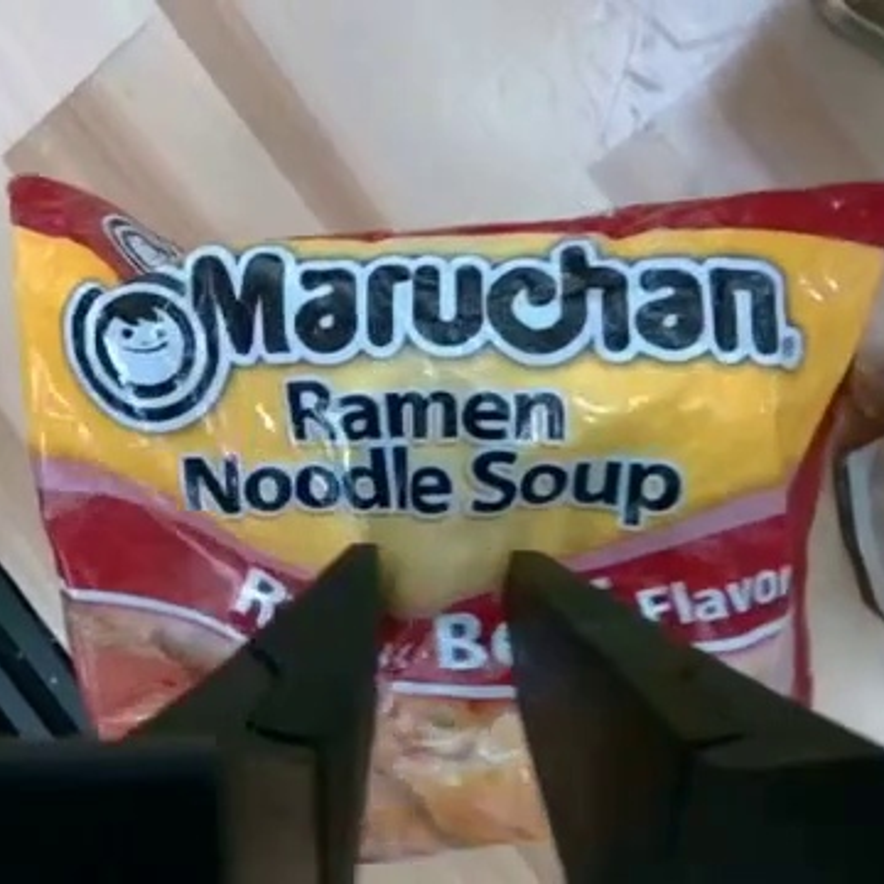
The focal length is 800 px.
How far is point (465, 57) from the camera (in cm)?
14.3
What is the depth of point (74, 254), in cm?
9.5
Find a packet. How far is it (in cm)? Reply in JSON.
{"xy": [467, 394], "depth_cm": 9.2}
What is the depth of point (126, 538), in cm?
10.2
